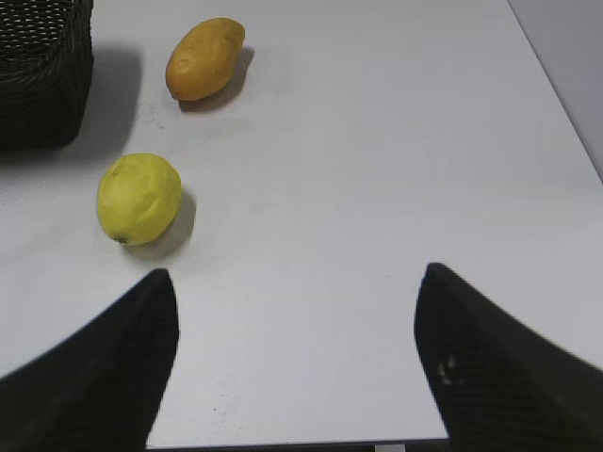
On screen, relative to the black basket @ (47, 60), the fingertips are lower.
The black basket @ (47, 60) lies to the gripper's left.
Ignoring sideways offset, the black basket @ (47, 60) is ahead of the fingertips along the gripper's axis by 0.311 m.
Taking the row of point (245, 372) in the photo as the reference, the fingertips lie above it.
